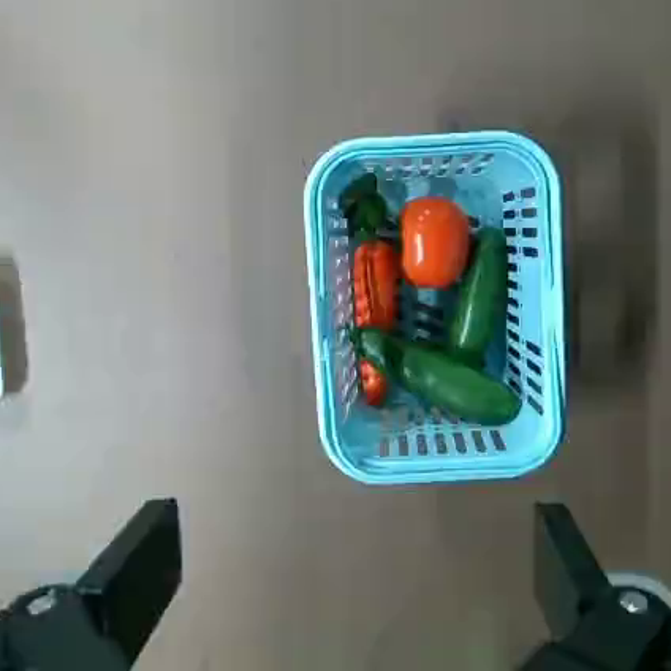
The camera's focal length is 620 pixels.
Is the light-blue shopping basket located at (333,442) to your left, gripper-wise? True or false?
true
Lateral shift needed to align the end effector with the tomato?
4.4 cm right
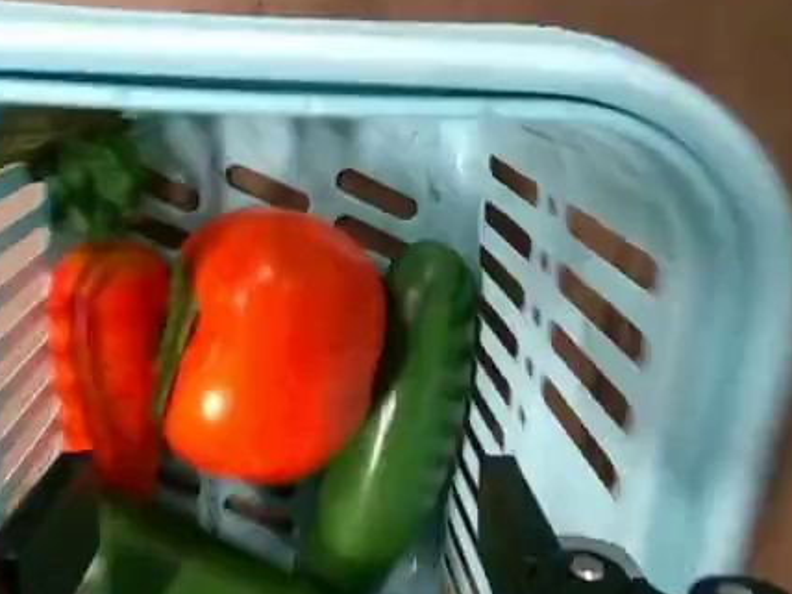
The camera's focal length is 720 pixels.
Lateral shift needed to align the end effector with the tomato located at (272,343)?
0.8 cm left
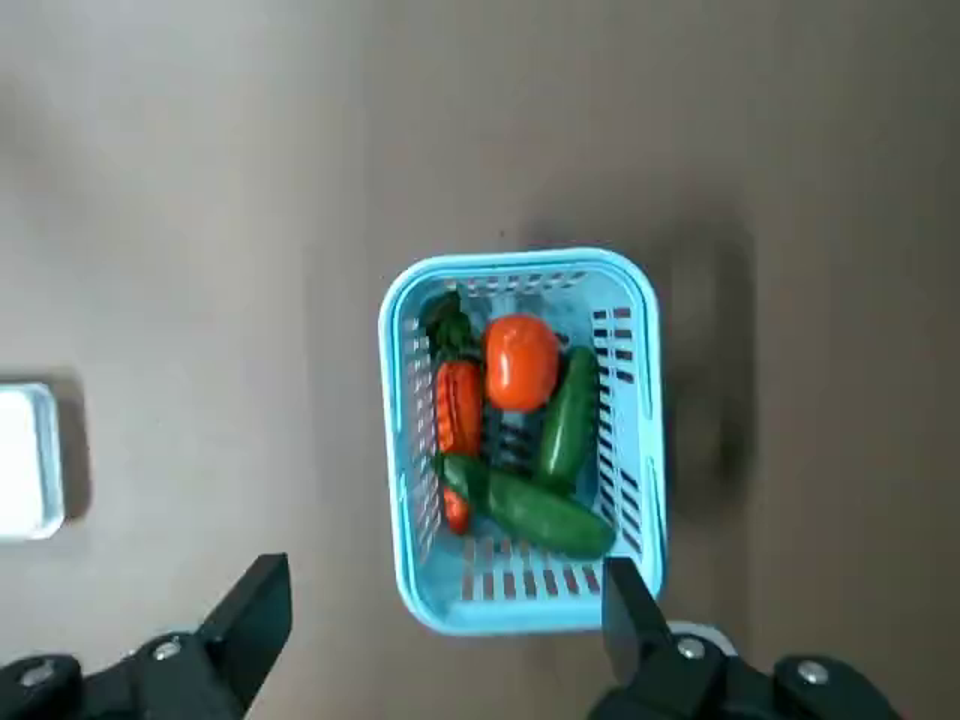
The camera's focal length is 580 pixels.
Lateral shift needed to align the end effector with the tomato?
3.8 cm right
